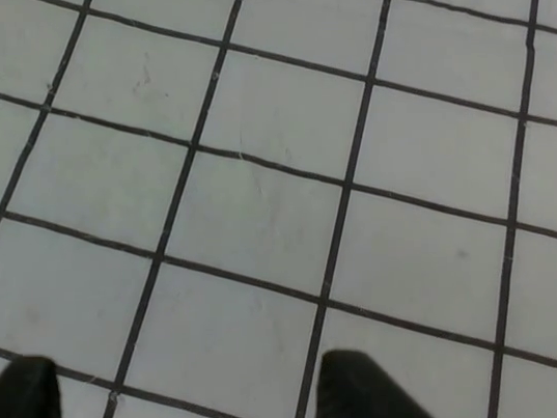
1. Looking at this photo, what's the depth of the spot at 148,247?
27.4 cm
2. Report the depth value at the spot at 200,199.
28.4 cm
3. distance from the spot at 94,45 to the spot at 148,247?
7.6 cm
